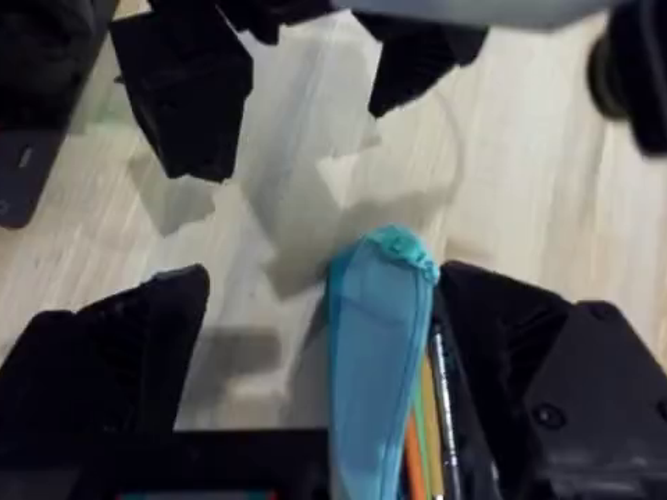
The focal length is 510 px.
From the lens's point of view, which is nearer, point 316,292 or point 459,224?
point 316,292

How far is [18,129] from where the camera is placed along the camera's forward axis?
1.019ft

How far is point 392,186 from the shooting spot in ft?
1.315

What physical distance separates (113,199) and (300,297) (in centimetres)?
14.4

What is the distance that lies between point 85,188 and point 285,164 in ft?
0.450

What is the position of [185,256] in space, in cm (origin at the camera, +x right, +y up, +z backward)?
(-10.1, -0.4, -34.5)

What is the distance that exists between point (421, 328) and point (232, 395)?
14.1 centimetres

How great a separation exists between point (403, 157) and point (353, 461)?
9.03 inches

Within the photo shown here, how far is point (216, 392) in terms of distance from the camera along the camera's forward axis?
0.341 meters

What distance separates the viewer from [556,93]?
46.6 centimetres

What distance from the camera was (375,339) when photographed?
12.32 inches

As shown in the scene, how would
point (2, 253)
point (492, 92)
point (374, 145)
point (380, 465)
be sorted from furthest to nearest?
point (492, 92) → point (374, 145) → point (2, 253) → point (380, 465)

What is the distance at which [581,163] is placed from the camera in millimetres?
465

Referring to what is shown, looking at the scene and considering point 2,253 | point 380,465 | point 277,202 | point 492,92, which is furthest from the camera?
point 492,92

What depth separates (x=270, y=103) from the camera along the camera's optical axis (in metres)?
0.377

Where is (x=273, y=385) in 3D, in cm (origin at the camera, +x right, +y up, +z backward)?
(-4.2, -9.4, -35.3)

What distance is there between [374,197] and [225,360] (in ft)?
0.538

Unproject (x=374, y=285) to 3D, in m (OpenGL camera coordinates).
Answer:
(0.026, -0.022, -0.324)

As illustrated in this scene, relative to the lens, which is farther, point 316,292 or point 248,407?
point 316,292

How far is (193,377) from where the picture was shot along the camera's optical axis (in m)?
0.337

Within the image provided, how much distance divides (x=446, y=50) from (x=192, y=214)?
0.196 metres

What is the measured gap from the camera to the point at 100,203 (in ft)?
1.086
